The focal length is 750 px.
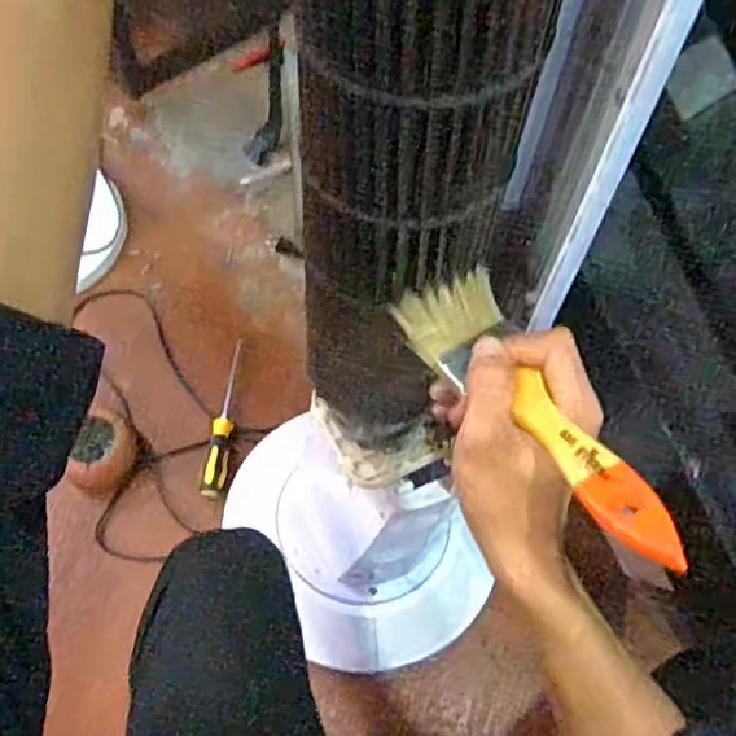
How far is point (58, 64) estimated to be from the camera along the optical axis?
21.9cm

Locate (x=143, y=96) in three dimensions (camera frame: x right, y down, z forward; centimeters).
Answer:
(-39.6, -47.5, 133.0)

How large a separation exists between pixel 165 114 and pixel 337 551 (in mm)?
854

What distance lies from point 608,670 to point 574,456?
0.387 ft

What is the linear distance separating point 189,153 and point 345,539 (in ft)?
2.462

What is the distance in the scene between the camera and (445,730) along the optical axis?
2.742ft

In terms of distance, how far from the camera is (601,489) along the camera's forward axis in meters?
0.319

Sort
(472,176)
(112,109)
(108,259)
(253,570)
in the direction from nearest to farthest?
(472,176)
(253,570)
(108,259)
(112,109)

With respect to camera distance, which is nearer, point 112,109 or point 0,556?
point 0,556

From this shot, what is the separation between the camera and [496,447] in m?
0.367

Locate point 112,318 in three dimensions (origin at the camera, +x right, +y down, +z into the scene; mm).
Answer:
(-385, -75, 1109)

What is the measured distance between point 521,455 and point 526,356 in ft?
0.162

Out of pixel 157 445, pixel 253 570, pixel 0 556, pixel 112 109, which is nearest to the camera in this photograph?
pixel 0 556

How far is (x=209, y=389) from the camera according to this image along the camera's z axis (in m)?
1.049

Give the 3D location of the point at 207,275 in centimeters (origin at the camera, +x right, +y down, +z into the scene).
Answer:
(-24.9, -14.3, 116.1)

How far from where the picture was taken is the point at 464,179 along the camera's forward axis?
0.409 metres

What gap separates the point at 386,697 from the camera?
83.6 centimetres

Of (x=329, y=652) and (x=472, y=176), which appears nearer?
(x=472, y=176)

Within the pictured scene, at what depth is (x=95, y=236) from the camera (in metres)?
1.139

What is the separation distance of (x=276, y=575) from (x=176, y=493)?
37.8 centimetres

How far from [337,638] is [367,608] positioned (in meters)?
0.049

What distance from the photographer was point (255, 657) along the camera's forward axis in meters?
0.608

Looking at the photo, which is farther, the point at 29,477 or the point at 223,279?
the point at 223,279
